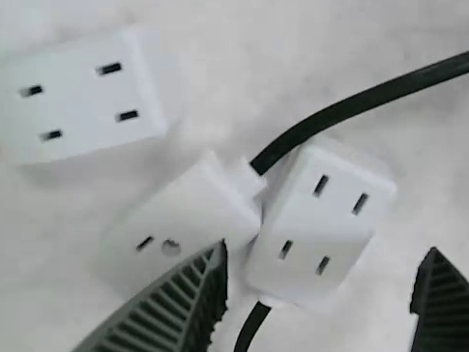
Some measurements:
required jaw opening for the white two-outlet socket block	3 cm
